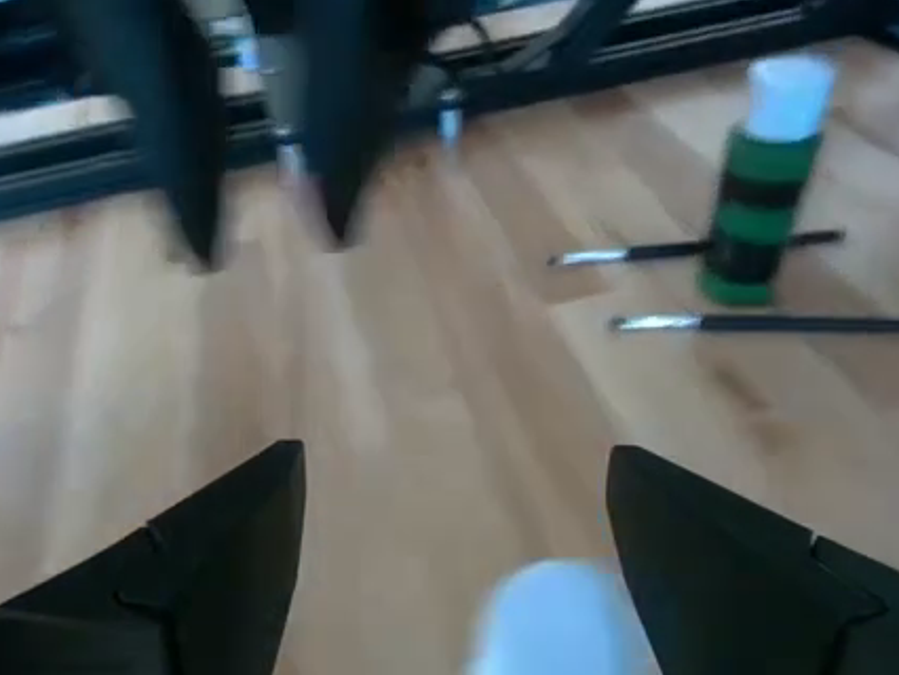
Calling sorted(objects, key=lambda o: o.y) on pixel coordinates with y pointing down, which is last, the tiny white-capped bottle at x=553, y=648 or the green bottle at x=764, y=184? The tiny white-capped bottle.
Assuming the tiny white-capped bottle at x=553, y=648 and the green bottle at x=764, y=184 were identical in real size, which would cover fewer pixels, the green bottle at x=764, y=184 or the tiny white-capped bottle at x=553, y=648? The green bottle.
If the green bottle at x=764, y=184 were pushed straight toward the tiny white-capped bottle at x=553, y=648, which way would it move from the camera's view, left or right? Left.
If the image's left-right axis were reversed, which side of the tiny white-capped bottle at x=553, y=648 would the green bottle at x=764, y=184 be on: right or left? Left.
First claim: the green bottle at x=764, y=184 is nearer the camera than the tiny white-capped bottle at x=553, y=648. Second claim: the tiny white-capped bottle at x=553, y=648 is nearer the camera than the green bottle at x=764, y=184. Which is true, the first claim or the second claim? The second claim.
